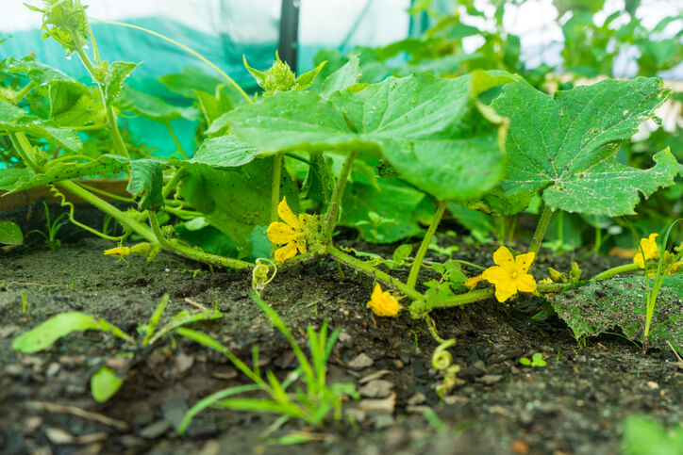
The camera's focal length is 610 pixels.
Which is the more faraway one, the wood chip at column 75, row 413 or the large green leaf at column 389, row 129?
a. the large green leaf b. the wood chip
a. the large green leaf

Okay, how far behind the surface at column 674, row 316 does the surface at column 94, row 111 sit?
a. 7 cm b. 4 cm
a. 7 cm

How far apart are the large green leaf at column 389, row 129 and the yellow flower at column 289, row 232 in real space, point to point?
a. 30 cm b. 17 cm c. 53 cm d. 9 cm
d. 9 cm

quick q: the surface at column 519, row 114 under 60 cm from the cam?
a. Yes b. No
a. Yes

What's the distance from my viewpoint to the yellow flower at column 289, row 232?
a. 39 cm b. 68 cm c. 22 cm
a. 39 cm

How far is the wood chip at column 75, row 413 away from the surface at column 94, row 111?
a. 26 cm b. 13 cm
a. 26 cm

